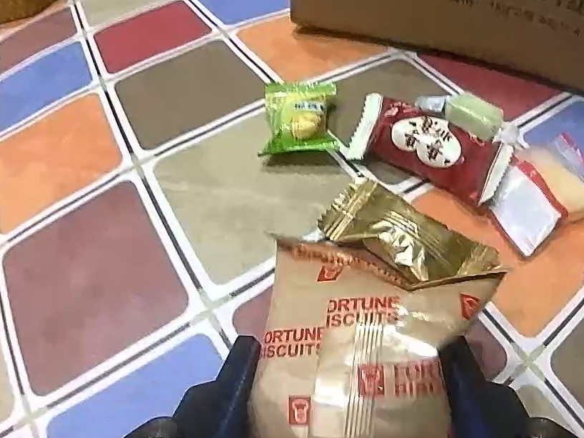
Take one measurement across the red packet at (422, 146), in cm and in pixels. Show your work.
True size ≈ 6.1 cm
Edges: (359, 123), (501, 176)
Size in the image = sqrt((501 - 359)^2 + (176 - 123)^2) = 152 px
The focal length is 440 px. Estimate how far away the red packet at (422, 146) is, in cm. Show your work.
Depth = focal length * true size / size in the image = 440 * 6.1 / 152 = 17.7 cm
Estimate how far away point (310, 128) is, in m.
0.165
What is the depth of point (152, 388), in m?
0.119
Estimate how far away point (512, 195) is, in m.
0.162
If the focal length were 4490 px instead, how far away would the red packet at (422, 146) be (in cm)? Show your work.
Depth = focal length * true size / size in the image = 4490 * 6.1 / 152 = 180.2 cm
